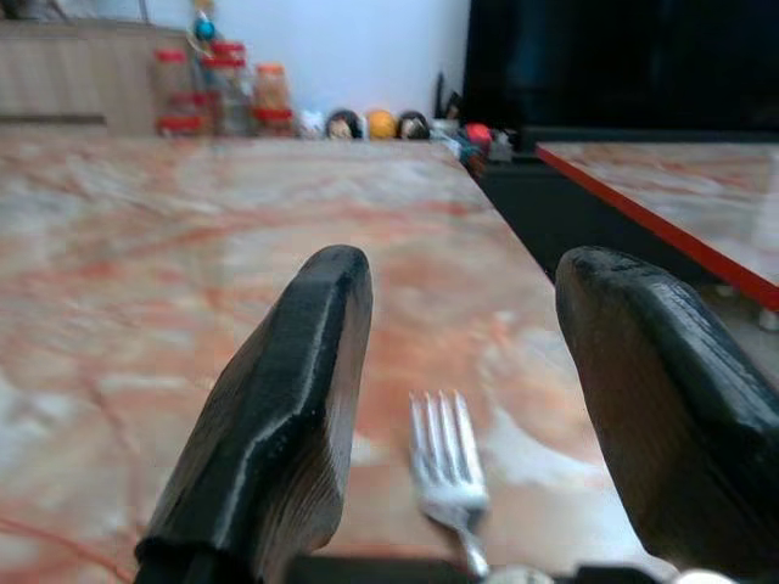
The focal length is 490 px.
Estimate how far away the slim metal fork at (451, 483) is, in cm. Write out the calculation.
Real span ≈ 2.4 cm
Edges: (418, 492), (483, 476)
Span in the image = √((483 - 418)² + (492 - 476)²) = 67 px
Distance from the camera = focal length · real span / span in the image = 490 · 2.4 / 67 = 17.6 cm
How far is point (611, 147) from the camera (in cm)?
76.7
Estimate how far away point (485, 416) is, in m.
0.21
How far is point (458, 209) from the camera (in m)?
0.47
